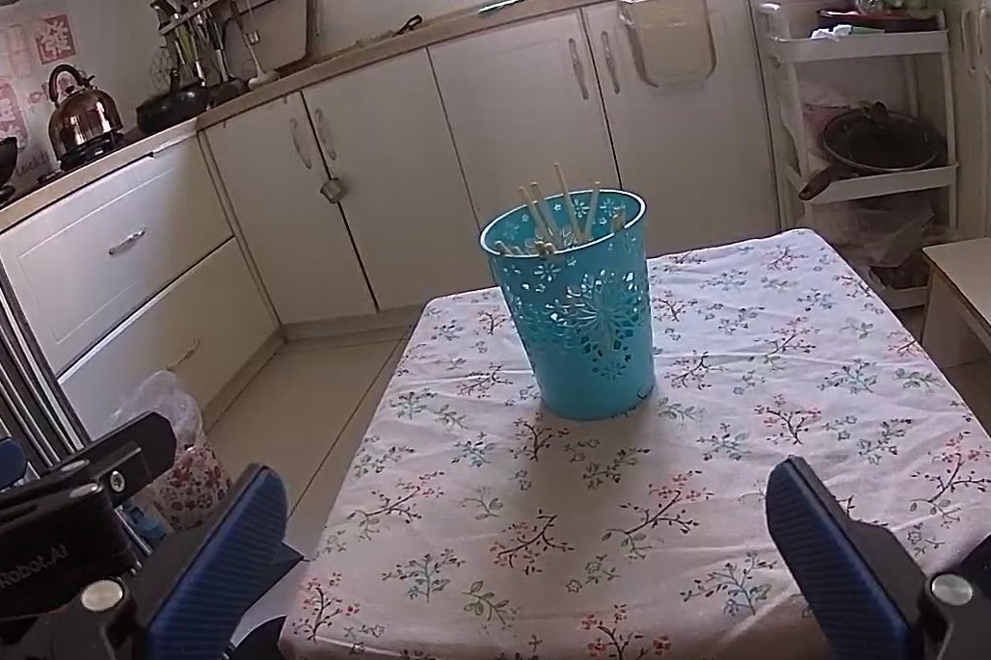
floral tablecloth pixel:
(x=720, y=429)
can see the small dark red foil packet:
False.
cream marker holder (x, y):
Not visible.
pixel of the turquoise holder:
(x=591, y=325)
